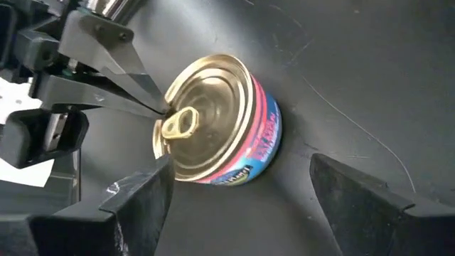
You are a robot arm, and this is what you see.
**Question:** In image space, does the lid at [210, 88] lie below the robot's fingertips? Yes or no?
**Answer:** no

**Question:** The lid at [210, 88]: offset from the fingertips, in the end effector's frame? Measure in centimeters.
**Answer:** 2.0 cm left, 2.6 cm up and 5.5 cm forward

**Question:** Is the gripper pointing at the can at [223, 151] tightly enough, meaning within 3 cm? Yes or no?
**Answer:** yes

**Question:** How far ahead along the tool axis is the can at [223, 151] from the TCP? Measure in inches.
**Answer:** around 0.8 in

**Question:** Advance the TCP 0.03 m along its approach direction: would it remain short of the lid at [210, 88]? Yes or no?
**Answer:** yes

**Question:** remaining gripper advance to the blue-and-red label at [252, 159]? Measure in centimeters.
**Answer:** around 2.5 cm

